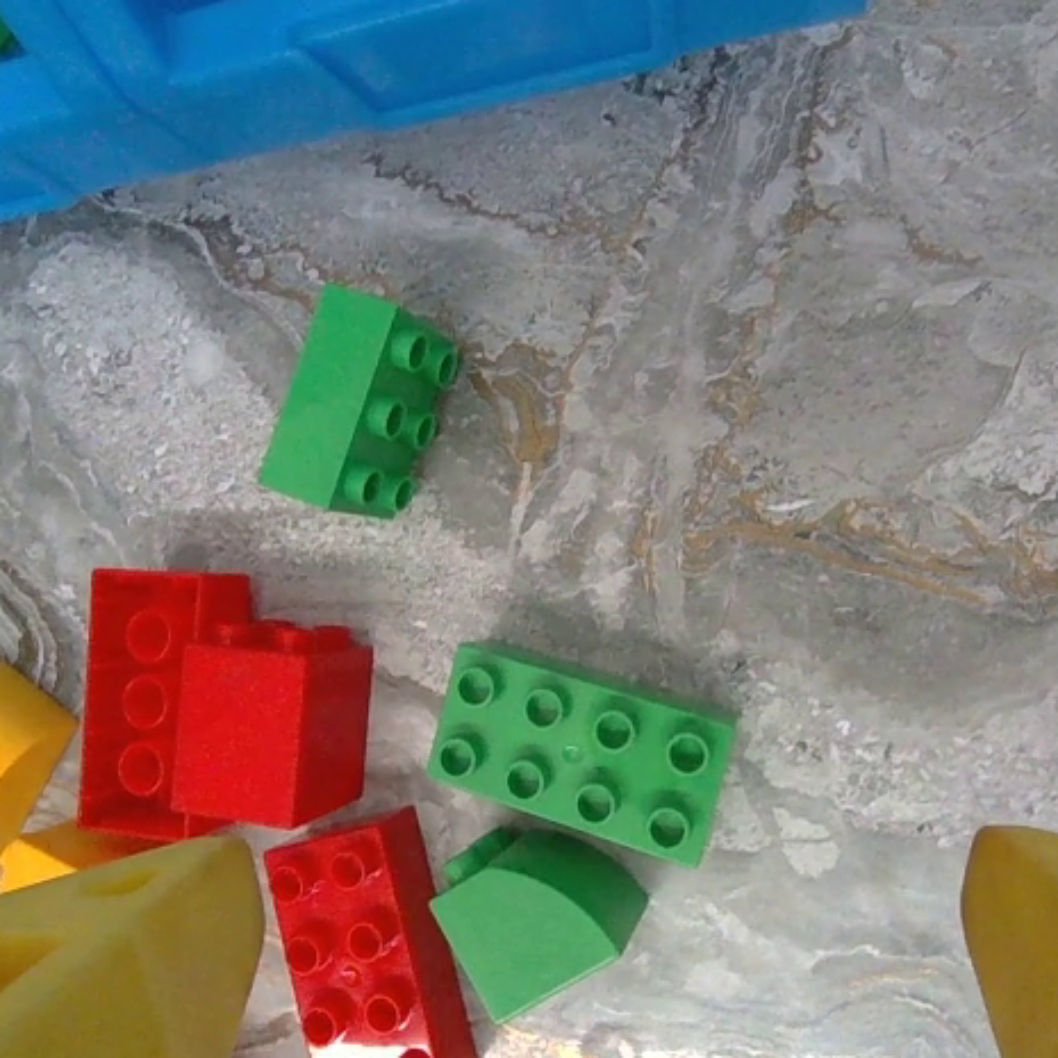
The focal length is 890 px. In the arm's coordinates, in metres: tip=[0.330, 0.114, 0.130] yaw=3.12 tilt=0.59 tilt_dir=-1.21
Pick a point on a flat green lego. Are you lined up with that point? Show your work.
Flat green lego: at (583, 756)
Going straight down, the gripper lands at: (720, 753)
Error right in the image: about -0.029 m
Error up in the image: about -0.001 m
Image right, in the arm's axes = (cos(yaw), sin(yaw)) = (cos(3.12), sin(3.12)) = (-1.000, 0.022)
Image up, in the arm's axes = (-sin(yaw), cos(yaw)) = (-0.022, -1.000)
Move = error right * image right + error up * image up = -0.029 * (-1.000, 0.022) + (-0.001) * (-0.022, -1.000) = (0.029, 0.000) m
Target = tip + move = (0.330, 0.114) + (0.029, 0.000) = (0.359, 0.114) m
Length of the move = sqrt(0.029^2 + 0.000^2) = 0.029 m
Lined up (within 0.02 m)? 0.029 >= 0.02, so no
